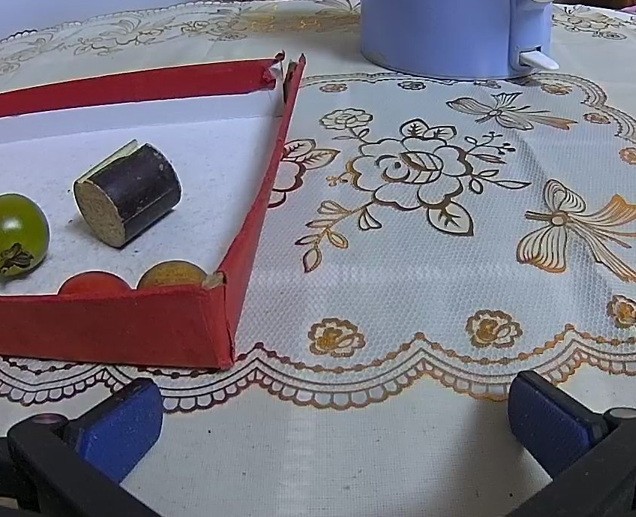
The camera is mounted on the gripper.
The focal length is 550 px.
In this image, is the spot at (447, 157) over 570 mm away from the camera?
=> no
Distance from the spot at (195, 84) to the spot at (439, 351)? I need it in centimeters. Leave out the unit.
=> 21.2
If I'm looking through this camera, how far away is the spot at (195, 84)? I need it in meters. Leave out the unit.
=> 0.302
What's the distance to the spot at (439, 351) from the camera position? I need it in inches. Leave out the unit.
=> 6.7
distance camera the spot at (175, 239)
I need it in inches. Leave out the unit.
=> 8.9
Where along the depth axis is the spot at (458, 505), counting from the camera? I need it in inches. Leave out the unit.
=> 5.1
